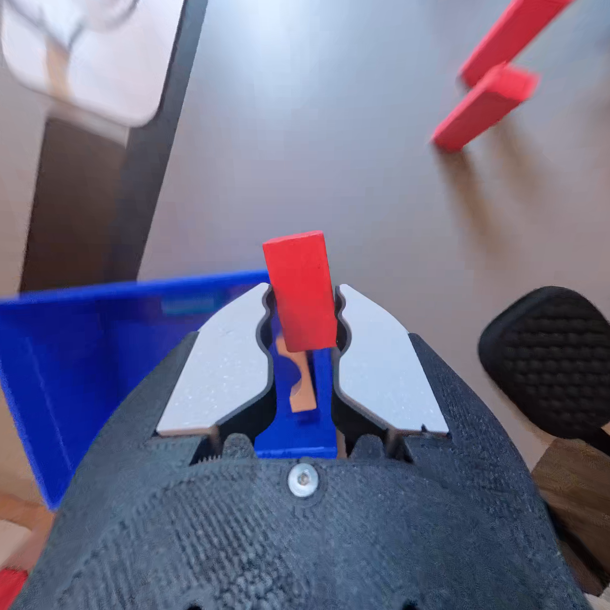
- what's the real distance pixel (244,319) to pixel (438,321)
- 27.4 cm
- Who's closer to the camera, pixel (182,154) or pixel (244,319)?
- Pixel (244,319)
- Please give distance of pixel (21,278) from pixel (288,413).
- 37.1 cm
- depth from camera for pixel (21,278)
- 31.5 cm
- I'm wondering how far pixel (182,154) is from pixel (586,241).
- 44.8 cm
